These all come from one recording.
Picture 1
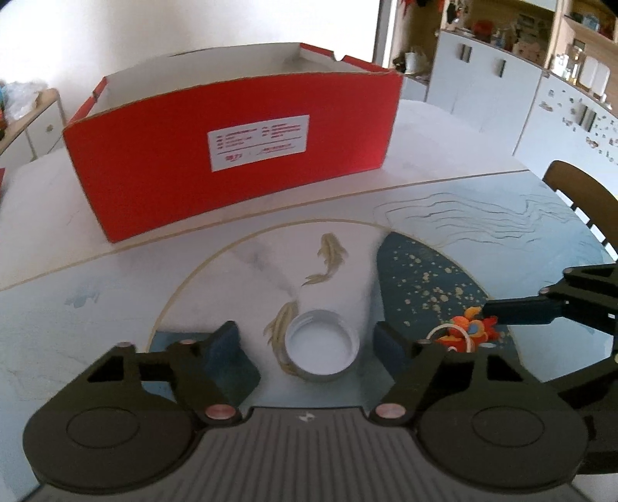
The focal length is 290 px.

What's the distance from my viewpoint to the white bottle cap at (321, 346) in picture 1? 159 millimeters
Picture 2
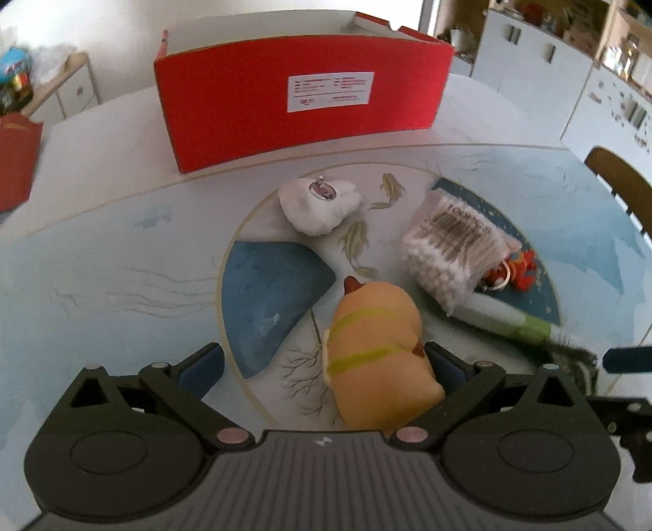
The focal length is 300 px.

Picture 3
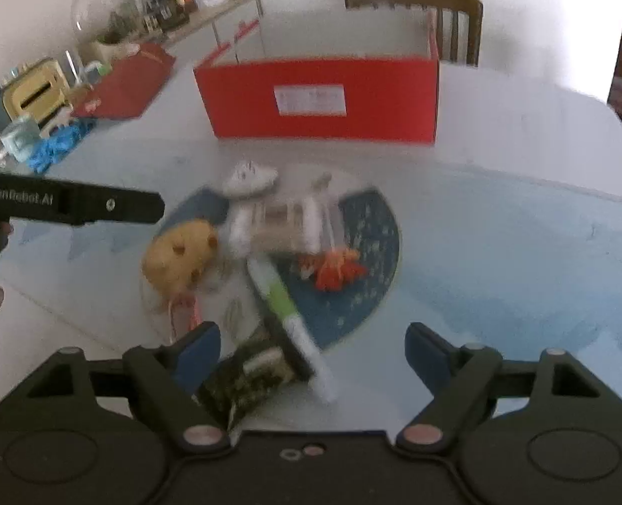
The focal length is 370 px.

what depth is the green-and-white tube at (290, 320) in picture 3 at 261 millimeters
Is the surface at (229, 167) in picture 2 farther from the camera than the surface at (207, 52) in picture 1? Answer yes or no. no
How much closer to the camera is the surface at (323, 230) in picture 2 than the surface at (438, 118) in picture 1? 255 millimeters
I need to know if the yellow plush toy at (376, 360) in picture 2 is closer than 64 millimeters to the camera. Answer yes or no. no
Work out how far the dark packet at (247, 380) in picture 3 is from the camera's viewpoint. 225 millimeters
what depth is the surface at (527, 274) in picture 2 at 197 millimeters
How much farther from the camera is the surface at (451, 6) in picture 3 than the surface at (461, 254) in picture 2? 736 millimeters
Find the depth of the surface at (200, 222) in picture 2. 207 millimeters
